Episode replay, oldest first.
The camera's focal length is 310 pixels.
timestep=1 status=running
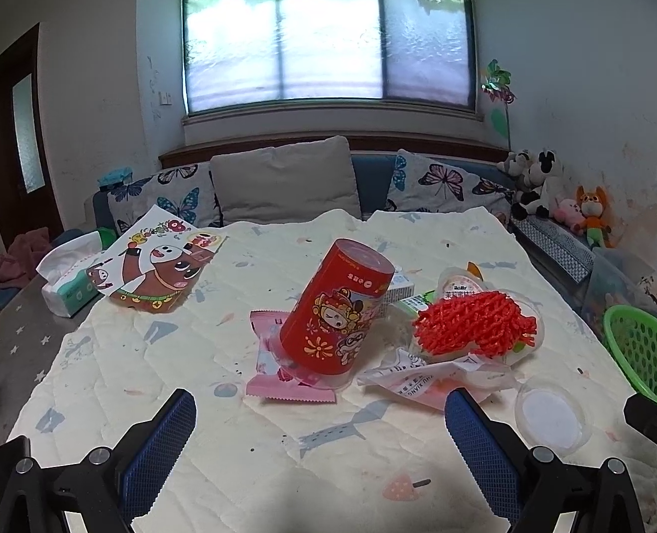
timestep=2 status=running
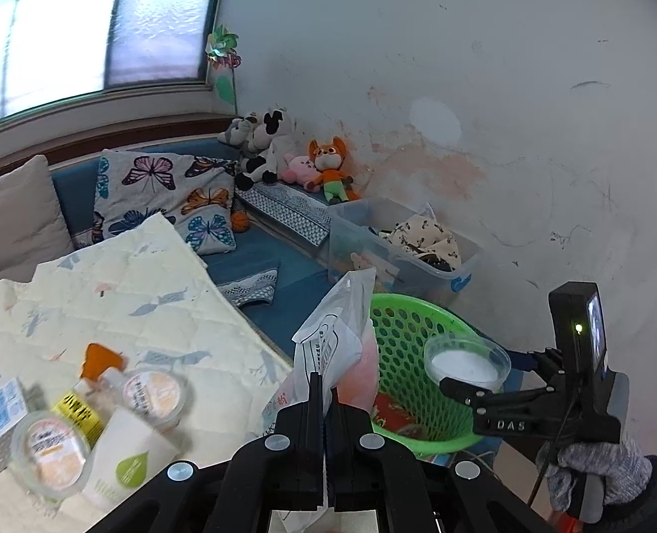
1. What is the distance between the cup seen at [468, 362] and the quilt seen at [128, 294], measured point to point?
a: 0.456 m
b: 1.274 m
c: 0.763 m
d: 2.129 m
a
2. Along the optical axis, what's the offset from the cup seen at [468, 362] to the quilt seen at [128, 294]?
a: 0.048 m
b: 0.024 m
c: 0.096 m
c
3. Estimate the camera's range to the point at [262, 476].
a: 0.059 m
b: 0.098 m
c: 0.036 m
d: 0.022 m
a
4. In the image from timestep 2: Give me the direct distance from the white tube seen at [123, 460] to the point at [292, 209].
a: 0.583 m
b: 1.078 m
b
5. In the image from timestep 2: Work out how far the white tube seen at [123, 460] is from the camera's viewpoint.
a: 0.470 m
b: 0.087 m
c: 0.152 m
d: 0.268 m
c
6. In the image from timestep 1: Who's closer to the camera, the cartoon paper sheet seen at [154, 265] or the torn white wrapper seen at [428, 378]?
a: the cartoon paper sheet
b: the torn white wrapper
b
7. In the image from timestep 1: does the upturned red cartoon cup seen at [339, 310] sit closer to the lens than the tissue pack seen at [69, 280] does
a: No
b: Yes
b
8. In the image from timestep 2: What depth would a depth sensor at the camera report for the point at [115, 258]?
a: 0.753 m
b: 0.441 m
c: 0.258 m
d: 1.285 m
b
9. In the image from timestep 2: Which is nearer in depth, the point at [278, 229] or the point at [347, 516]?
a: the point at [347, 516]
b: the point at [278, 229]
a
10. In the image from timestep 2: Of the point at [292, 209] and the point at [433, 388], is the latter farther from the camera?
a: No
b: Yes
a
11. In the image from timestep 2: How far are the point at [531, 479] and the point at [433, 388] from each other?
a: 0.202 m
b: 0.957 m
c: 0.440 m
b
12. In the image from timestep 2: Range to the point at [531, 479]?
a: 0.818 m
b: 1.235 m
a
